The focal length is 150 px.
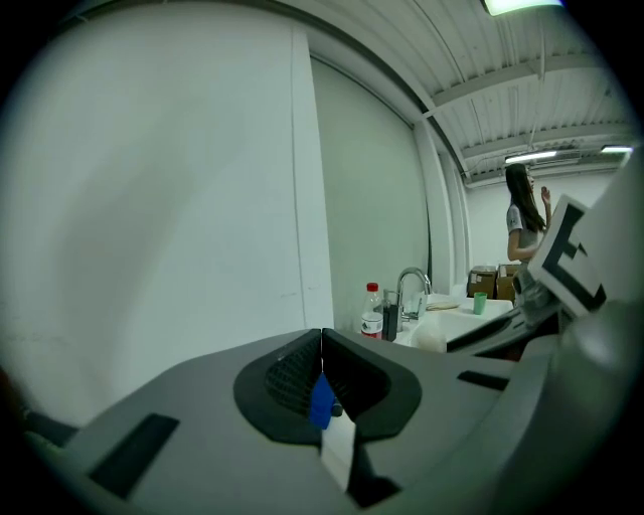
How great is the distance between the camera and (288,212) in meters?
0.377

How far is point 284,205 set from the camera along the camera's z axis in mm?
371

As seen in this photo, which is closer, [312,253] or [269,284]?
[269,284]

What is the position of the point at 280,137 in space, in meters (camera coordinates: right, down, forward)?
(-0.121, -0.343, 0.360)

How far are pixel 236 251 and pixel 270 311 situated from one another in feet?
0.528

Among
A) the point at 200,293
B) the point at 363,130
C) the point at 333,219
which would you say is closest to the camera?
the point at 200,293

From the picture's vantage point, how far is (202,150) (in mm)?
255

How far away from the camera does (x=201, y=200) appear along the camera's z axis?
0.870 feet

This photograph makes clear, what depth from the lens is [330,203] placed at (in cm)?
70.1

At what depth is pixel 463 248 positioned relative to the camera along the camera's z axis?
7.040 ft

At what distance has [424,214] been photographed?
1520 mm

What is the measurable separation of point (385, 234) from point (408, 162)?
1007 millimetres

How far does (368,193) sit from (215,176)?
825 millimetres

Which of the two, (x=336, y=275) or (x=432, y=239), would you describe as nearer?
(x=336, y=275)

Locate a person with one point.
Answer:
(522,217)

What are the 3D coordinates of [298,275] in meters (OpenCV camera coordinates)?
(-0.064, 0.047, 0.391)

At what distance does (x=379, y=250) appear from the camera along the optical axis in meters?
0.944

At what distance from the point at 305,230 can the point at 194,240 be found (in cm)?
26.4
